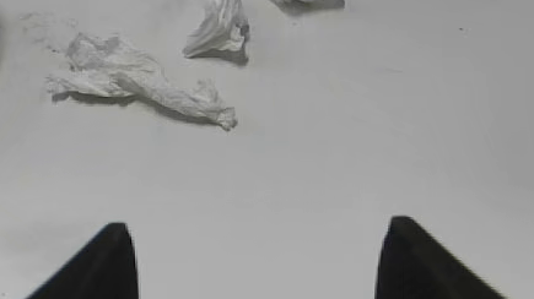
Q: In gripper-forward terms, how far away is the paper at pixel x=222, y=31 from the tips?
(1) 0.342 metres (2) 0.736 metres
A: (1)
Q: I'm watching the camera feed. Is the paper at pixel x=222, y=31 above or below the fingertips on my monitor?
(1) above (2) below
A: (1)
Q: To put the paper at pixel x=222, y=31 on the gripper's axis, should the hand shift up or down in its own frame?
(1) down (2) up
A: (1)
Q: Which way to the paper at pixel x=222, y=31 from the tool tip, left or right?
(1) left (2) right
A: (1)
